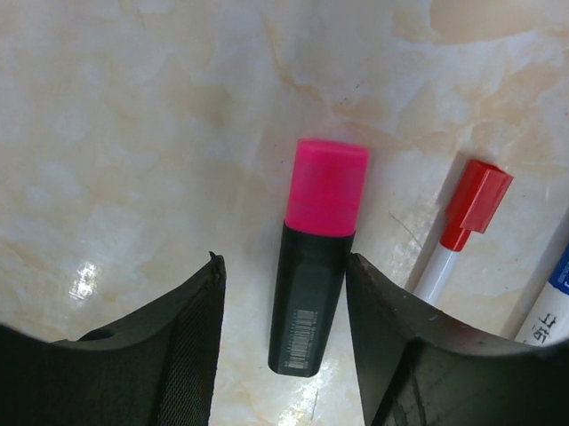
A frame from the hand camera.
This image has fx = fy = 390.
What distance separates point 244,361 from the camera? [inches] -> 7.3
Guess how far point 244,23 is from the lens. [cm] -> 13.3
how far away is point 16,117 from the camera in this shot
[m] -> 0.154
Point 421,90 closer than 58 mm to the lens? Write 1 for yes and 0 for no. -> 0
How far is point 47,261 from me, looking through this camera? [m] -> 0.177
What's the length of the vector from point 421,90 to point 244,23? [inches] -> 2.6
